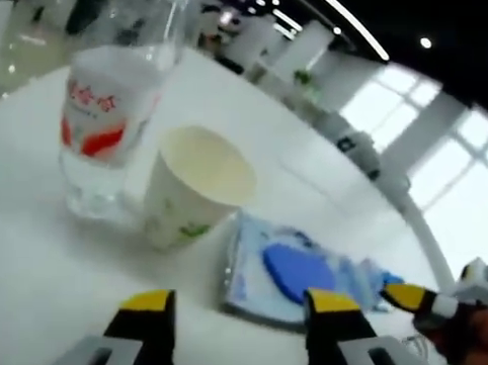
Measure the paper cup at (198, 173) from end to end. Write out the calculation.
Real size ≈ 8.0 cm
Edges: (145, 213), (234, 147)
Apparent size = sqrt((234 - 145)^2 + (213 - 147)^2) = 111 px
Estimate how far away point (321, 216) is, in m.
0.38
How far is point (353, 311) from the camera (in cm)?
8.0
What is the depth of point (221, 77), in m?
0.62
